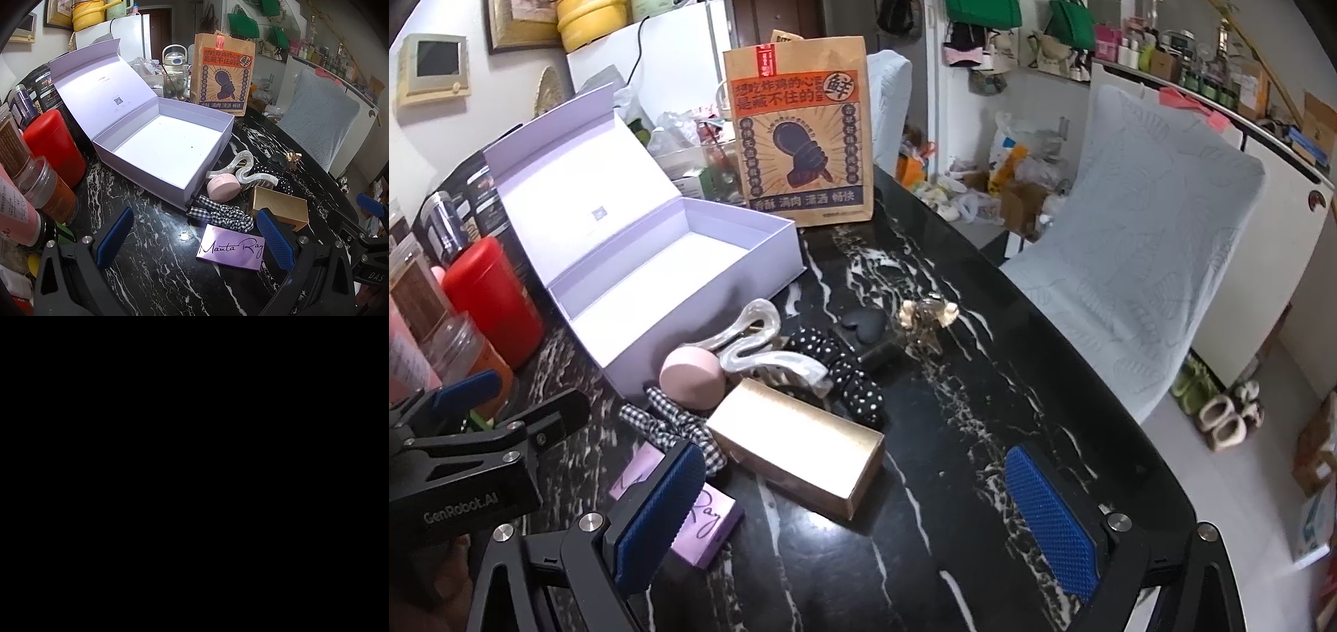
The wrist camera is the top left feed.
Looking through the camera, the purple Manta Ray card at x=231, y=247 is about 17 cm away.
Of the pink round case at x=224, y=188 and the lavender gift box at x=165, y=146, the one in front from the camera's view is the pink round case.
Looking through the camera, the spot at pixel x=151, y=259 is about 17 cm away.
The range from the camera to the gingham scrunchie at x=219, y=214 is 20 cm.
